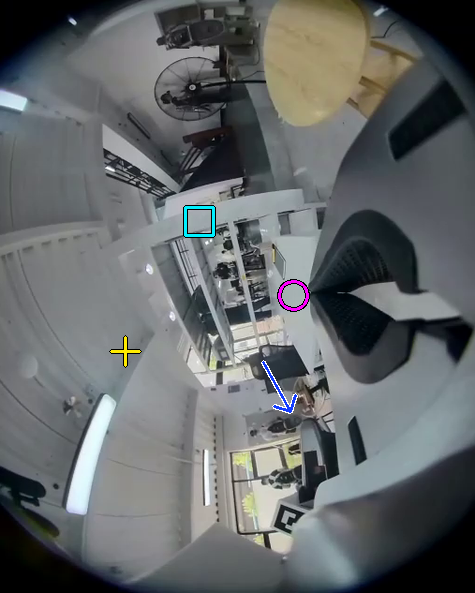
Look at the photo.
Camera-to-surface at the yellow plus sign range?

1.8 m.

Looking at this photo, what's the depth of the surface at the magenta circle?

0.9 m.

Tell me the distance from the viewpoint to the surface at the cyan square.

1.7 m.

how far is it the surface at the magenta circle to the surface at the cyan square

1.5 m.

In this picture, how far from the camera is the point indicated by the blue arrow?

3.5 m.

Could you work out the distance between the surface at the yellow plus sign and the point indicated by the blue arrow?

4.6 m.

